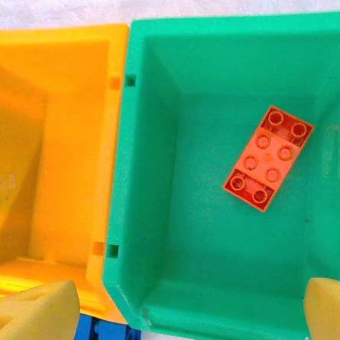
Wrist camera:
L/R of the yellow-orange bin at x=30, y=150 w.r.t. gripper: Left
lateral correction for the green bin at x=175, y=251: Left 10 mm
approach-axis distance from the fingertips to the green bin at x=175, y=251: 108 mm
